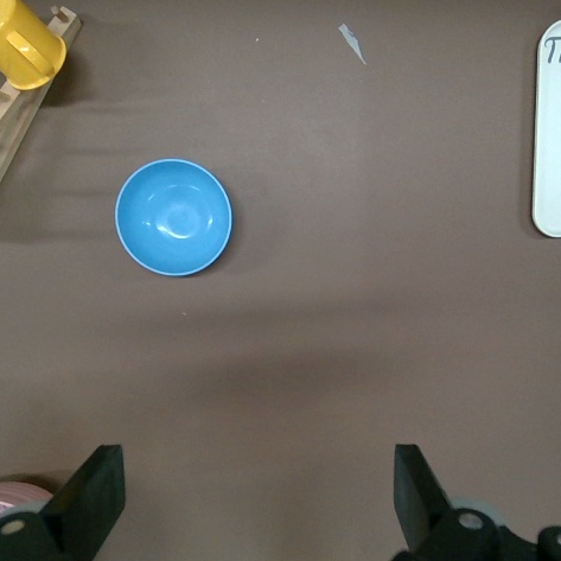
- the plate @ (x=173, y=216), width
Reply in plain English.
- About 13.5 centimeters.
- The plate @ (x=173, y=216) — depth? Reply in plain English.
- Looks like 56.8 centimeters.
